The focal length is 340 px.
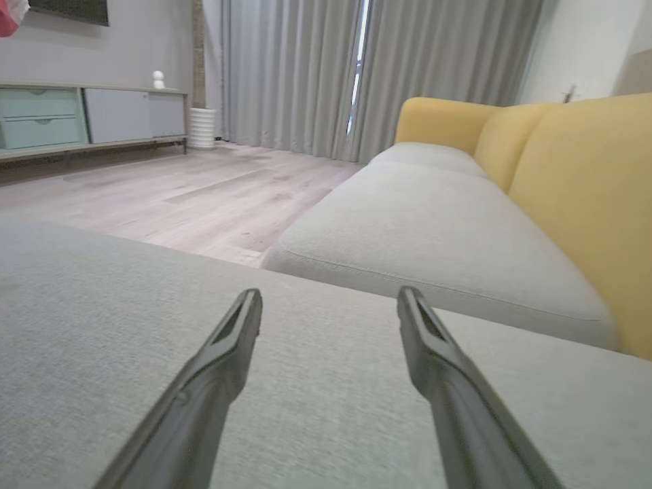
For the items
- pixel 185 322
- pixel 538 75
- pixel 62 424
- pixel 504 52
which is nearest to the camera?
pixel 62 424

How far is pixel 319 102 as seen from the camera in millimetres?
3549

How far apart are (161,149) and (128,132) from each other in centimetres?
75.7

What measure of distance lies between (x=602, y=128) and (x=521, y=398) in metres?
0.80

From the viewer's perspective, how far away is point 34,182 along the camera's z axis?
5.887 feet

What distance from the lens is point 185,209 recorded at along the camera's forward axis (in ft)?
5.40

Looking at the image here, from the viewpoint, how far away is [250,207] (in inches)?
71.09

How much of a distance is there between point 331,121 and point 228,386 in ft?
12.25

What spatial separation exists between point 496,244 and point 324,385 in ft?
1.63

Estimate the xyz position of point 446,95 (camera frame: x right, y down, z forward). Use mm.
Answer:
(1121, -1385, 3216)

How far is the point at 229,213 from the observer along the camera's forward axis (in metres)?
1.67

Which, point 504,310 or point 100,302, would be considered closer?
point 100,302

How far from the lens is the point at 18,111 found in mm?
1671

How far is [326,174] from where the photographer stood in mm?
2799

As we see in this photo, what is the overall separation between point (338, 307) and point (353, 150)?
346.0 centimetres

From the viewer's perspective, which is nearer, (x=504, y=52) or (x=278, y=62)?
(x=504, y=52)

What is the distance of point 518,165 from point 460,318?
1.24m

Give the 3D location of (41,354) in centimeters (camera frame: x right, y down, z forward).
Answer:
(-18.8, 7.2, 20.9)

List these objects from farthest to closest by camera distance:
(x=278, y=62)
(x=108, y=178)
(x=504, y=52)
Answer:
(x=278, y=62) > (x=504, y=52) > (x=108, y=178)

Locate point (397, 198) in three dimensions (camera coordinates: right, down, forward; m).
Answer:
(0.166, -0.106, 0.789)

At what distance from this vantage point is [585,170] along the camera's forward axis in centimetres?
76.4

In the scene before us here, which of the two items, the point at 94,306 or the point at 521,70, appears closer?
the point at 94,306

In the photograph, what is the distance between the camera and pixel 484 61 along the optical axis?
3.06 meters
